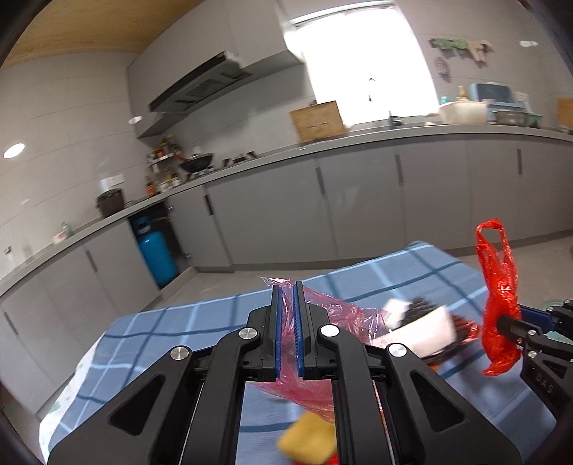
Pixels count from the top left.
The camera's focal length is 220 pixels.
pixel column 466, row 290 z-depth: 284 millimeters
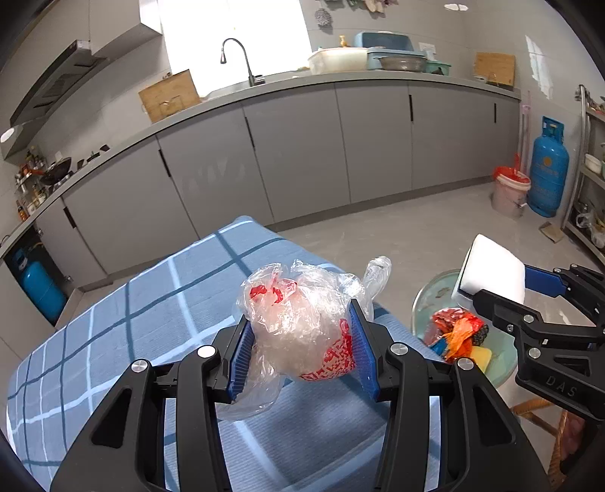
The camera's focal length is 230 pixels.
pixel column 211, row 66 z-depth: 1102 millimeters
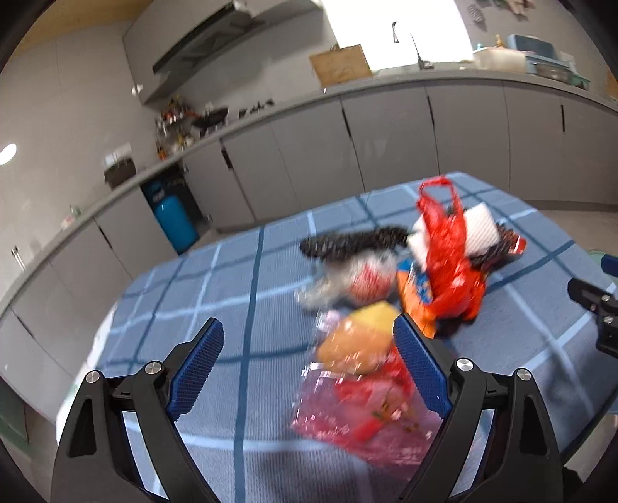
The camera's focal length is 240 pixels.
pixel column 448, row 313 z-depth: 172 millimeters
